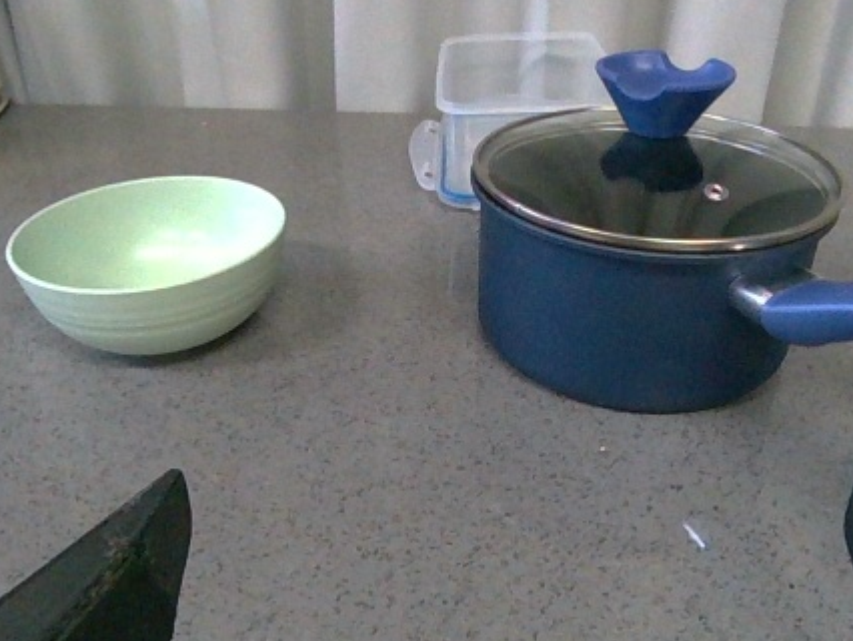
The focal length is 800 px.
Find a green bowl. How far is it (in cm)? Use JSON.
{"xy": [149, 265], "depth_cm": 46.0}
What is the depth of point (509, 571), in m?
0.285
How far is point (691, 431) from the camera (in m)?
0.352
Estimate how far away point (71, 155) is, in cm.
66.2
